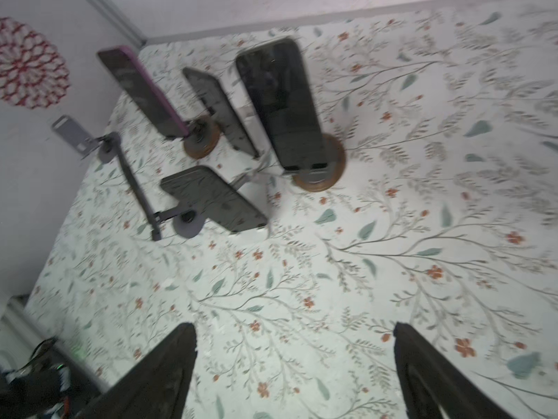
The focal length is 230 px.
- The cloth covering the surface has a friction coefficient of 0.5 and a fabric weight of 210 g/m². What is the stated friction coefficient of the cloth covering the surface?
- The stated friction coefficient of the cloth is 0.5.
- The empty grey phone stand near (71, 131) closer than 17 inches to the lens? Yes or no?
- no
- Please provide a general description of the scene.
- Several dark, phone-like devices rest on stands grouped towards the upper left of a covered surface. A round red and white patterned item lies at the left, and two dark gripper fingers are visible at the bottom edge.
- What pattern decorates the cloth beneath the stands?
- The cloth bears a pattern of trailing vines with green leaves and small reddish-orange flowers on a white ground.
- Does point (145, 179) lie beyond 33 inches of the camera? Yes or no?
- no
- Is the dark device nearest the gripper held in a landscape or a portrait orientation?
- Landscape orientation
